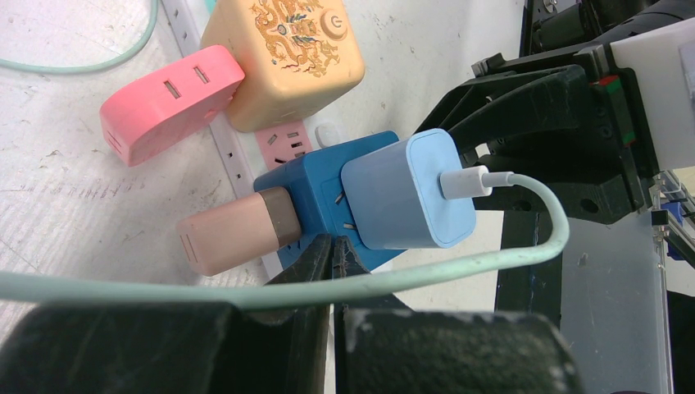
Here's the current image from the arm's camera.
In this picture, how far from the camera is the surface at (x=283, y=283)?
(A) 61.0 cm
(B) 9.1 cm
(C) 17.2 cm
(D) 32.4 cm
(B) 9.1 cm
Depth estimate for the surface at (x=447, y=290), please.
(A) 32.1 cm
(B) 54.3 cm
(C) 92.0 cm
(A) 32.1 cm
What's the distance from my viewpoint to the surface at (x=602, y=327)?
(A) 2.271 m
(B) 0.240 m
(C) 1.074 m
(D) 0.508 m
(D) 0.508 m
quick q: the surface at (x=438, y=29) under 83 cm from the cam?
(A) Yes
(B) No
(A) Yes
